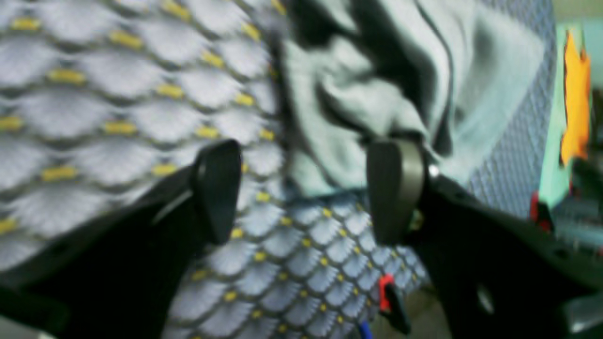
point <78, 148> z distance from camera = 11cm
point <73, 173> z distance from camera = 11cm
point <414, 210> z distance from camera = 8cm
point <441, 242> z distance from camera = 8cm
